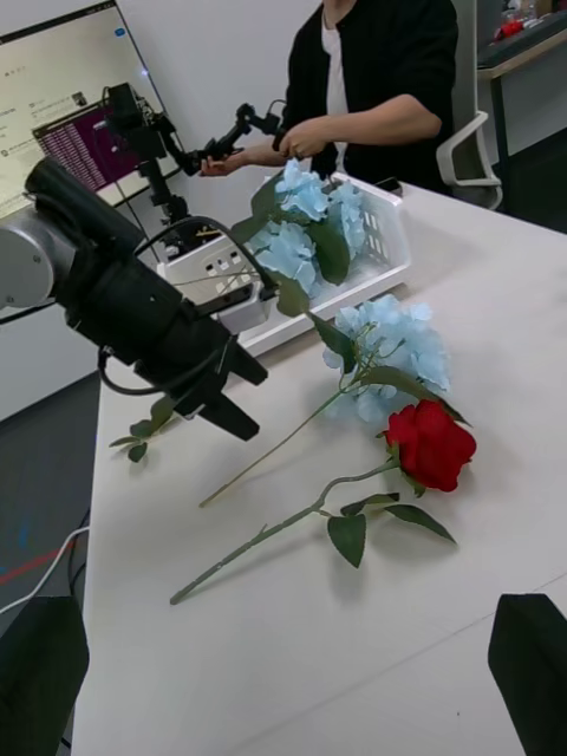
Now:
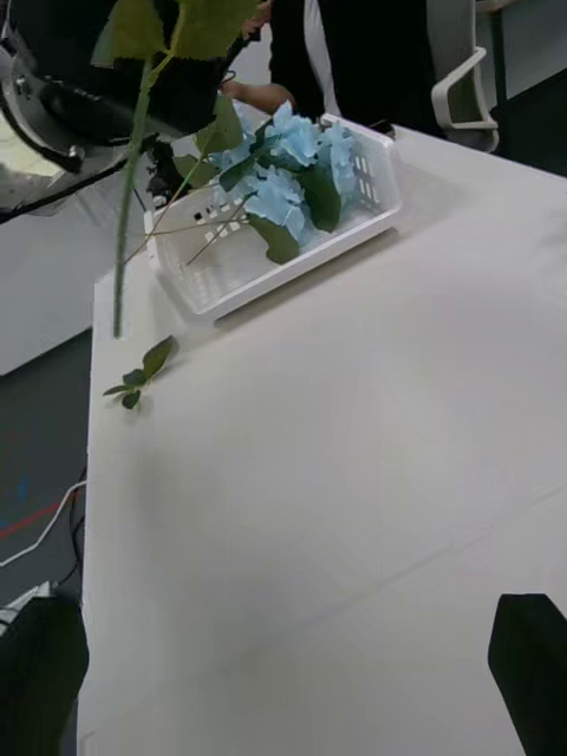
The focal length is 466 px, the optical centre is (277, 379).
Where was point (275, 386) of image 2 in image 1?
[285, 443]
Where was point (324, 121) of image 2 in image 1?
[334, 179]
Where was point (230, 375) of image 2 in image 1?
hidden
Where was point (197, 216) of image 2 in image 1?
[209, 267]
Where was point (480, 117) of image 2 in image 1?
[483, 175]
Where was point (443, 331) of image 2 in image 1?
[456, 389]
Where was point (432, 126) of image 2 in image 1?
[439, 184]
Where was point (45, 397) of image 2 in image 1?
[50, 439]
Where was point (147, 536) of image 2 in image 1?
[148, 601]
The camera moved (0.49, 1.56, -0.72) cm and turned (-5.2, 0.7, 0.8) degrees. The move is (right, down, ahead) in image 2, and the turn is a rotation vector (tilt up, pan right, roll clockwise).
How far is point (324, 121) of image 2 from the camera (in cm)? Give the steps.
Match in image 1: (334, 179)
Lens distortion: small
With the camera's turn undone = (334, 179) rotated by (5.2, -0.7, -0.8) degrees = (327, 126)
Parallax in y = 126 − 121 = 5 px, too small to triangulate
Estimated depth ≈ 76.2 cm
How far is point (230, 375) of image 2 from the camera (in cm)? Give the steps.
Match in image 1: hidden, so can't triangulate
Estimated depth ≈ 59.7 cm
